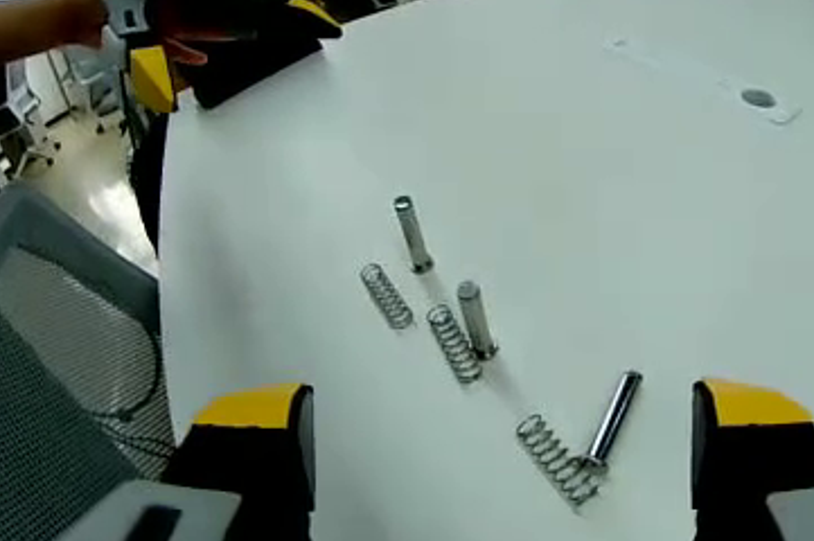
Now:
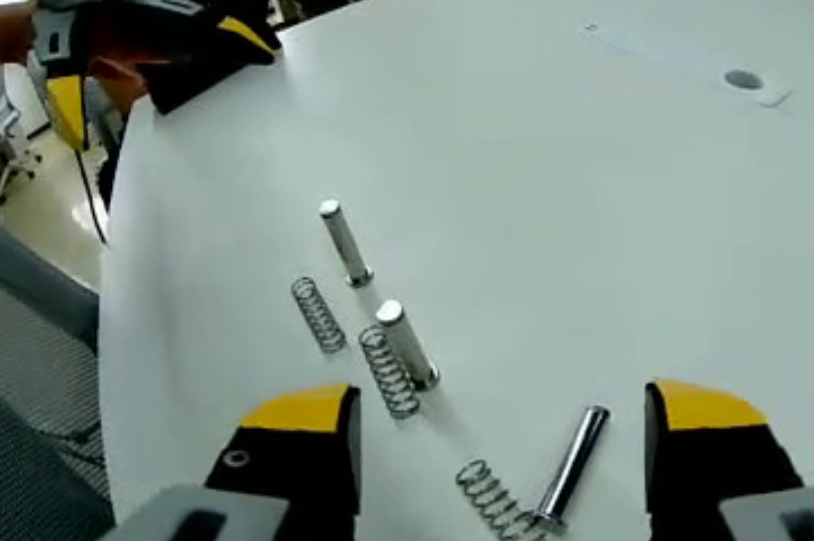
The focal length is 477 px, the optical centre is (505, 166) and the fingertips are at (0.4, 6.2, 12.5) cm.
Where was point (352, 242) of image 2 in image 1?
[418, 231]
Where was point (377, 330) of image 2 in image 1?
[443, 308]
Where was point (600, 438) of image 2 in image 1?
[635, 398]
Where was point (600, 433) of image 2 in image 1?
[635, 394]
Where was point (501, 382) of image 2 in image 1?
[551, 353]
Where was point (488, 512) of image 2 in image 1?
[543, 459]
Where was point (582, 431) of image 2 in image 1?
[619, 391]
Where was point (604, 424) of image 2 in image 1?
[638, 386]
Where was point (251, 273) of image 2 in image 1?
[316, 258]
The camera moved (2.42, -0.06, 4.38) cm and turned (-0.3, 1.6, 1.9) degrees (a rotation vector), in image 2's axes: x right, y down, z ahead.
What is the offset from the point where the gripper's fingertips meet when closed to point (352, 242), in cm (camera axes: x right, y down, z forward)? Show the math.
In image 1: (418, 231)
Lens distortion: too large to triangulate
Depth ≈ 26.1 cm
Right of the camera ≈ -8.7 cm
Down from the camera ≈ 4.4 cm
Offset = (right, down, depth) - fingertips = (-8.7, 4.4, 26.1) - (0.4, 6.2, 12.5) = (-9.1, -1.8, 13.6) cm
Between the fingers? no
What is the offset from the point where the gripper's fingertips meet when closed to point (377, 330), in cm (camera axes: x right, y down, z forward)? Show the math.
In image 1: (443, 308)
Lens distortion: too large to triangulate
Depth ≈ 23.7 cm
Right of the camera ≈ -6.8 cm
Down from the camera ≈ 8.7 cm
Offset = (right, down, depth) - fingertips = (-6.8, 8.7, 23.7) - (0.4, 6.2, 12.5) = (-7.2, 2.5, 11.2) cm
Between the fingers? no
